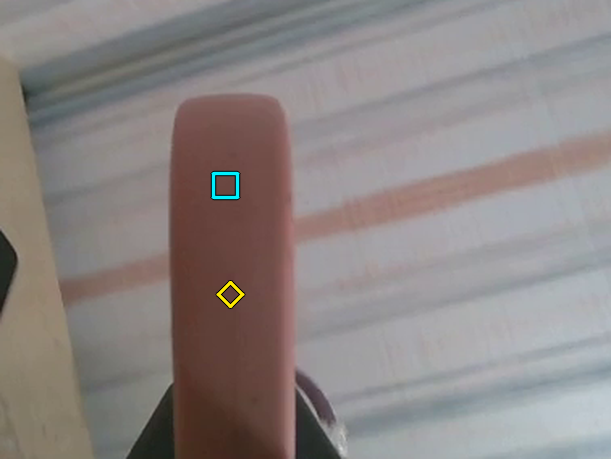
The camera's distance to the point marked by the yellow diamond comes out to 0.064 meters.
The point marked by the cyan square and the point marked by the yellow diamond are 0.011 meters apart.
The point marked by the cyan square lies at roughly 0.064 meters from the camera.
